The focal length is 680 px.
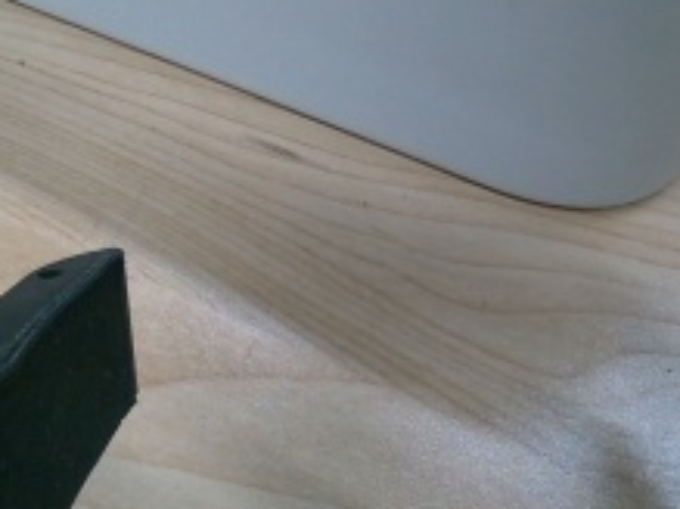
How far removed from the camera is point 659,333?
12.3 centimetres

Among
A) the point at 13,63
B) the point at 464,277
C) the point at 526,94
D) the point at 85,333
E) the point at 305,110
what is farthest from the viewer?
the point at 13,63

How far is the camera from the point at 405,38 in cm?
11.7

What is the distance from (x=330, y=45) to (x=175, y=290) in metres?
0.058

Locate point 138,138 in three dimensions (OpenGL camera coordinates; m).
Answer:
(-0.048, 0.028, -0.163)

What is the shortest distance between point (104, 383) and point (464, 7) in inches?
2.99

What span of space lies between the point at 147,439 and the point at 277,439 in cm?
2.4

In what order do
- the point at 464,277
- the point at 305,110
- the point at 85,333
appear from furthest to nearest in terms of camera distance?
the point at 305,110 > the point at 464,277 > the point at 85,333

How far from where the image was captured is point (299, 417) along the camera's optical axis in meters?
0.122

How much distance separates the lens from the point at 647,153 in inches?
4.70

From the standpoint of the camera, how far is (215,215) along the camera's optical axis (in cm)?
14.8

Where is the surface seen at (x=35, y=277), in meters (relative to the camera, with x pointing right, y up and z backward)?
(-0.037, -0.003, -0.083)

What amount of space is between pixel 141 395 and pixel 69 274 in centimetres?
5.0

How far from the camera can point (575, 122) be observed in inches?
4.49

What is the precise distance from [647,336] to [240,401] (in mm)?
75

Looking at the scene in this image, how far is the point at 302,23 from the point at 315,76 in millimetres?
14

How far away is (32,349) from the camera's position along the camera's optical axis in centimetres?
7.0

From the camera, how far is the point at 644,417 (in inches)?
4.54

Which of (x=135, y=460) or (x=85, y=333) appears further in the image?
(x=135, y=460)

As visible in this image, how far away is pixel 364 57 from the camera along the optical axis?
0.128 m

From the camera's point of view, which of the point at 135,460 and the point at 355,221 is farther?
the point at 355,221

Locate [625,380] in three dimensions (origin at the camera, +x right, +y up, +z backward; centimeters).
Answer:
(5.1, -2.2, -11.9)

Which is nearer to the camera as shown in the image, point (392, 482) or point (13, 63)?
point (392, 482)
